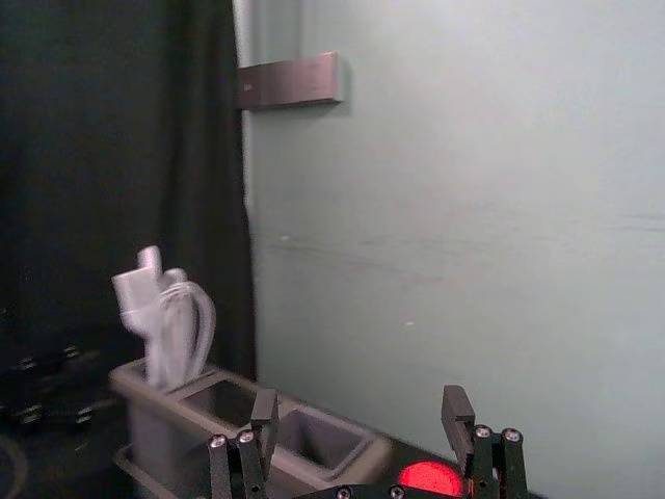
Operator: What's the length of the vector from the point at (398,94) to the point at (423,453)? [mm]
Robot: They're about 600mm apart.
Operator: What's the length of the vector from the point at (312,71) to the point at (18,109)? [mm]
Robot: They're about 531mm apart.
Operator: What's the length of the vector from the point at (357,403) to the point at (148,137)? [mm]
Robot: They're about 736mm apart.
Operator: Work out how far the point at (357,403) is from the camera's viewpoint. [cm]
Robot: Approximately 92.5cm.
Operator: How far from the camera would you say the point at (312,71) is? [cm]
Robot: Roughly 81.4cm.
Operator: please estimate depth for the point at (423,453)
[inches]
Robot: Depth: 19.9in.
